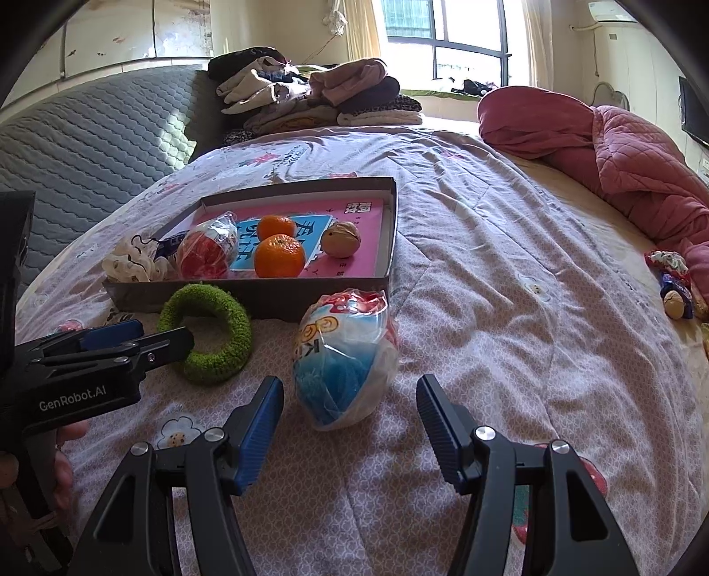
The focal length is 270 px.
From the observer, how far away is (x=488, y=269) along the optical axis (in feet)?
0.668

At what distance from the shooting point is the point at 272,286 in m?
0.166

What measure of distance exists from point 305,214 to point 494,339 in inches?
10.08

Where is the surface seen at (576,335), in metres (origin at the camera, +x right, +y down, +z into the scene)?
(0.166, 0.018, 0.149)

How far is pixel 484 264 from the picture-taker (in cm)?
21.0

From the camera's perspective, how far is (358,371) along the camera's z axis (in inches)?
3.90

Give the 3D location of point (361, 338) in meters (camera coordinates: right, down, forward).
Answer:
(0.004, 0.011, 0.104)

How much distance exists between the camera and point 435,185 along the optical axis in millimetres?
369

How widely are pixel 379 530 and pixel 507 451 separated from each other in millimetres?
66

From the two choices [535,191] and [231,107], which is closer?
[535,191]

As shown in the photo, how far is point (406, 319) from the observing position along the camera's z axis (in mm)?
174

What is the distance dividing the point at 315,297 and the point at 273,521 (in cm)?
12.9

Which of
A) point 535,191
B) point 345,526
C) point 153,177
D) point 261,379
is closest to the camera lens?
point 345,526

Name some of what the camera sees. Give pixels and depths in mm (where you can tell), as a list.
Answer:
- fuzzy green ring (206, 339)
- grey headboard (89, 146)
- pink quilt (621, 146)
- wrapped blue-and-red toy egg (344, 359): 100 mm
- shallow grey box (390, 231)

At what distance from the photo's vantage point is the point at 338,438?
0.398ft

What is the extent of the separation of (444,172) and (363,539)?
474 millimetres

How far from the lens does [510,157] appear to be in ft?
1.776

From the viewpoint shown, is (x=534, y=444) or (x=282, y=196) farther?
(x=282, y=196)
